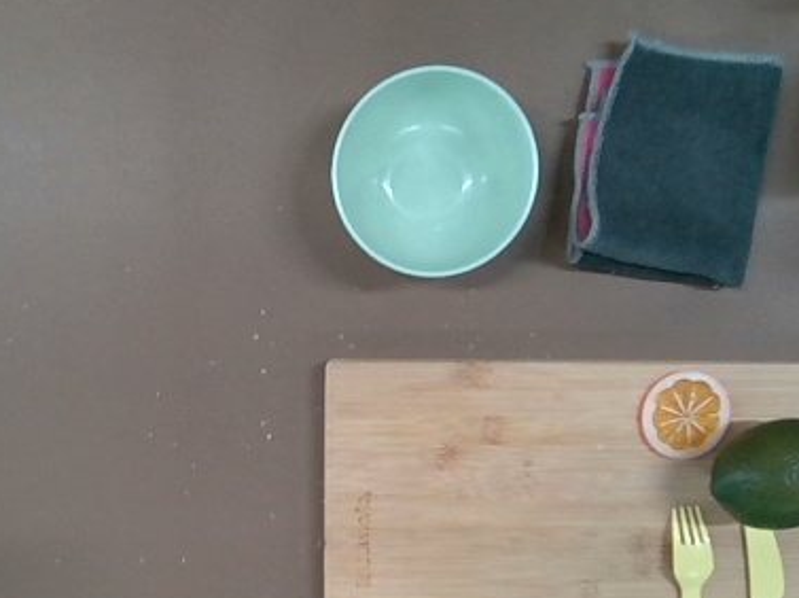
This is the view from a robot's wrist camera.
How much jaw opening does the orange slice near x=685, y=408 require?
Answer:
Looks like 2.2 inches.
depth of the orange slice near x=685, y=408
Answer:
I'd estimate 20.8 inches.
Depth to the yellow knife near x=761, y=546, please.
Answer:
It's roughly 21.4 inches from the lens.
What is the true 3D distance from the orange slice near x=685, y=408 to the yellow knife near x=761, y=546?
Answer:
About 4.3 inches apart.
